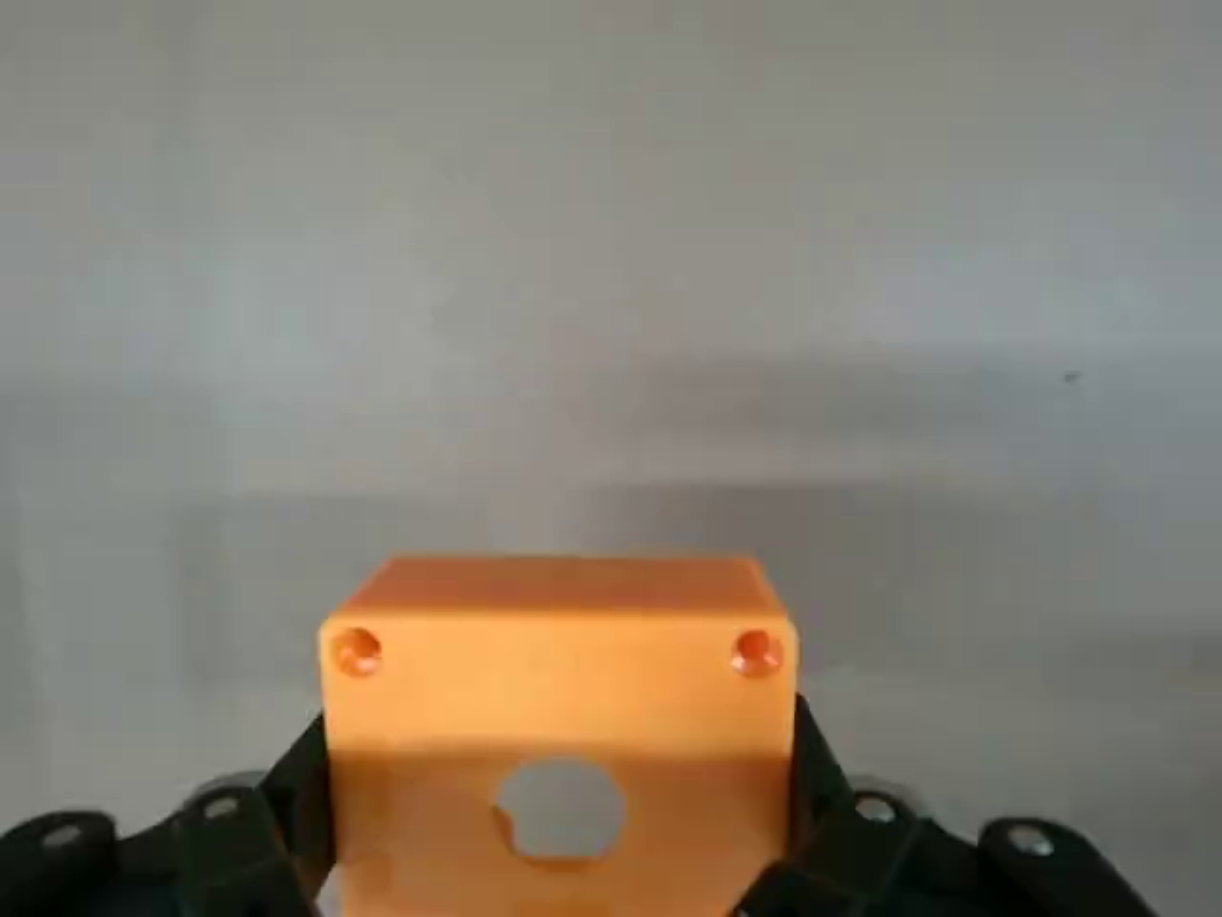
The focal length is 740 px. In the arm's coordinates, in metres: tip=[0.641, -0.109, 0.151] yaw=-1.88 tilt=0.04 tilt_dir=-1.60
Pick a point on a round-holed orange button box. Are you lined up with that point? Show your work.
Round-holed orange button box: pixel (558, 723)
Going straight down, the gripper lands at: (584, 549)
Offset right in the image ≈ 0.000 m
Offset up in the image ≈ 0.015 m (measured in the arm's xy plane; from this camera angle, the point appears below the landing spot)
Image right, in the arm's axes = (cos(yaw), sin(yaw)) = (cos(-1.88), sin(-1.88)) = (-0.304, -0.953)
Image up, in the arm's axes = (-sin(yaw), cos(yaw)) = (0.953, -0.304)
Move = offset right · image right + offset up · image up = 0.000 · (-0.304, -0.953) + 0.015 · (0.953, -0.304) = (0.014, -0.005) m
New position = tip + move = (0.641, -0.109) + (0.014, -0.005) = (0.655, -0.114) m
Distance to move = √(0.014² + (-0.005)²) = 0.015 m
Lined up (within 0.02 m)? 0.015 < 0.02, so yes
